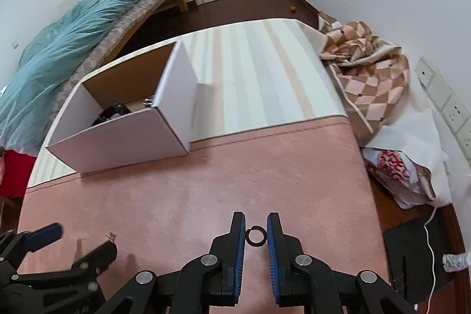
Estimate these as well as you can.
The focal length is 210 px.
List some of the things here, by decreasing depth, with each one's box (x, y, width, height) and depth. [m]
- checkered fabric: [319, 14, 91, 131], 0.569 m
- white plastic bag: [362, 76, 90, 133], 0.471 m
- white plastic bag: [362, 148, 73, 61], 0.449 m
- white cardboard box: [47, 42, 151, 131], 0.155 m

